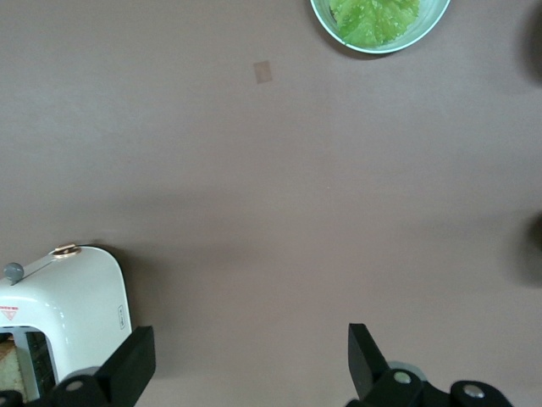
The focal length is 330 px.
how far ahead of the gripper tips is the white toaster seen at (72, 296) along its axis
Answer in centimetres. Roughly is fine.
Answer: About 27cm, forward only.
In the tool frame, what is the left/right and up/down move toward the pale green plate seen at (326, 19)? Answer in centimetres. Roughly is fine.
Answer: Go 8cm to the right and 30cm up.
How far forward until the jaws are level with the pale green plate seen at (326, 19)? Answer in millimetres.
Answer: 312mm forward.
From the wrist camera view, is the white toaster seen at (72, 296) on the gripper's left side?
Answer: yep
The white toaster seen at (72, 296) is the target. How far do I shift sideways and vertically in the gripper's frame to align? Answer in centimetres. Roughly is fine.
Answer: Shift 26cm to the left and 8cm down.
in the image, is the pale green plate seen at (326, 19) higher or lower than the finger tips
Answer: The pale green plate seen at (326, 19) is higher in the image.
